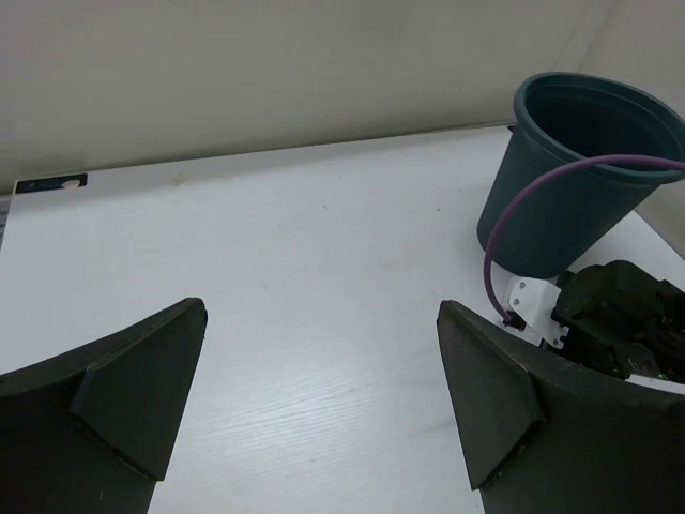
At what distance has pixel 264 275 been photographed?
2.095ft

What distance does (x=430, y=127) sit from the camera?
0.94 m

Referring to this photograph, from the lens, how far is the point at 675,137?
0.55 meters

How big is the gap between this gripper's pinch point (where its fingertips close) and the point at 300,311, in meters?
0.46

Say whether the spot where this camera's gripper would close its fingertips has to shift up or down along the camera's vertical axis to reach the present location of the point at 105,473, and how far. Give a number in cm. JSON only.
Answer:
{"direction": "down", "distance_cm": 2.9}

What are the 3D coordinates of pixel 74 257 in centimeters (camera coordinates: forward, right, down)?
(62.9, -39.3, -0.5)

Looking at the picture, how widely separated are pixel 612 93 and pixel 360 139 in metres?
0.45

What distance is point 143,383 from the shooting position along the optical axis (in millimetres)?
105

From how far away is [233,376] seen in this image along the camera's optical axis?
539 millimetres

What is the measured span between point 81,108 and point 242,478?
611 mm

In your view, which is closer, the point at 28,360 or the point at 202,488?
the point at 202,488

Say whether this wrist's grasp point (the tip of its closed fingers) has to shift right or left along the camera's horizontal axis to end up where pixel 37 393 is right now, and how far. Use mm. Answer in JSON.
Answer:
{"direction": "left", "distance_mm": 44}

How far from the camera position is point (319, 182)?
0.77m

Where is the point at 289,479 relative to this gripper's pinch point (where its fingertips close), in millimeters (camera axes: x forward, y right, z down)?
(322, -45, 229)

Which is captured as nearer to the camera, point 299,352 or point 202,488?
point 202,488

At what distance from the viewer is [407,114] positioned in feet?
2.91

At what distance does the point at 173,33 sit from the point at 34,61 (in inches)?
7.88

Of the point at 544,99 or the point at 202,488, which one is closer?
the point at 202,488

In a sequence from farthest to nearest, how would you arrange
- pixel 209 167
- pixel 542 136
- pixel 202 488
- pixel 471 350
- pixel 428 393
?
1. pixel 209 167
2. pixel 428 393
3. pixel 542 136
4. pixel 202 488
5. pixel 471 350

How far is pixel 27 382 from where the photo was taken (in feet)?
0.24

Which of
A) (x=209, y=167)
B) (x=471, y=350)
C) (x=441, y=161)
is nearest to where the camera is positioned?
(x=471, y=350)

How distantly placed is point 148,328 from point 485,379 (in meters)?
0.09

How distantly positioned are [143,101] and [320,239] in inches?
14.68

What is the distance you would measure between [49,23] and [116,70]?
9.5 centimetres

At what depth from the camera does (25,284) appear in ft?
1.95

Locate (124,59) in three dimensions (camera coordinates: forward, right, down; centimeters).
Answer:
(63.3, -31.9, -30.7)

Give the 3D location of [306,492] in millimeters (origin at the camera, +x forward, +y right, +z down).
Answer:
(465, -31, 257)
